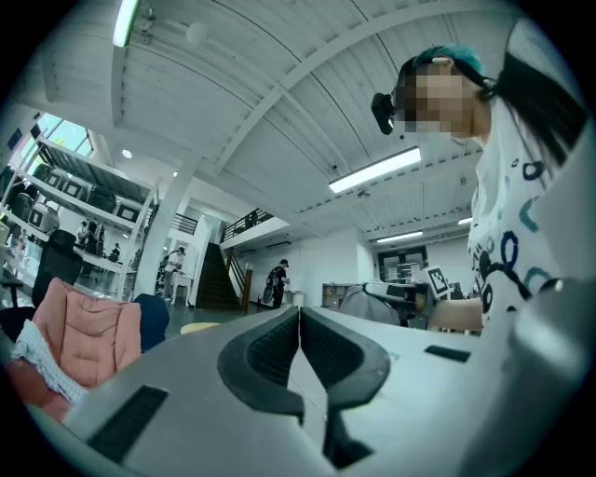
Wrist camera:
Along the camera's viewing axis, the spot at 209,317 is 2.57m out.
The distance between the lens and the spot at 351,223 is 3.73m.
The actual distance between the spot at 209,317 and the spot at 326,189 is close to 3.67m.
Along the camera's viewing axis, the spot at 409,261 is 4.54m out.
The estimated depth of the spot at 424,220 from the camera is 3.17m.
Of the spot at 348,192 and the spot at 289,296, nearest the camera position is the spot at 348,192.
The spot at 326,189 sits 2.57m from the camera.
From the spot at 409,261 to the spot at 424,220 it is 2.08m.
